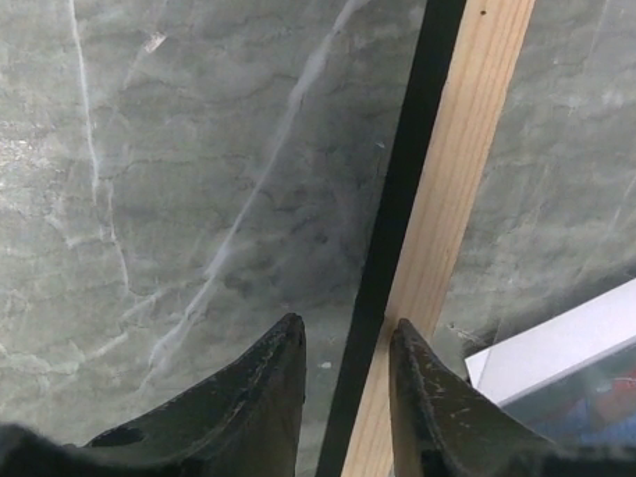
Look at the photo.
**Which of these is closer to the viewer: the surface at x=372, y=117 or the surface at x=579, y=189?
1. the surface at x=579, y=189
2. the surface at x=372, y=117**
2

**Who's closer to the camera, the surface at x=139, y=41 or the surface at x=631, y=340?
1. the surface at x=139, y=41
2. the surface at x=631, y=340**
1

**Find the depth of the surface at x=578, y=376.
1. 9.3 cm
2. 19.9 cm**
2

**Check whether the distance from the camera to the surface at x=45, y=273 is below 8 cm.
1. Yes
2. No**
2

